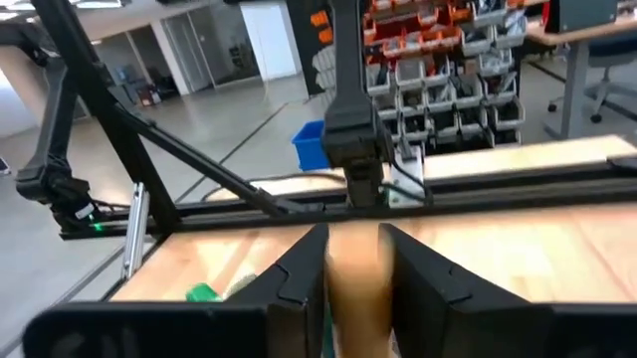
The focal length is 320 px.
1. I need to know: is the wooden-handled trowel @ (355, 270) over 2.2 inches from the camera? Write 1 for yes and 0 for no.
1
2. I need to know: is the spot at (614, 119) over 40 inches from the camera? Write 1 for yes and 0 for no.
1
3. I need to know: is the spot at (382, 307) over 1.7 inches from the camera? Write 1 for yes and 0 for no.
1
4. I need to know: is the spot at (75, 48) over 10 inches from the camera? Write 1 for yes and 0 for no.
1
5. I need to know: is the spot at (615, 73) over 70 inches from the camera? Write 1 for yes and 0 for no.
1
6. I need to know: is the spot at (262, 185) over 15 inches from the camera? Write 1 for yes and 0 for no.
1
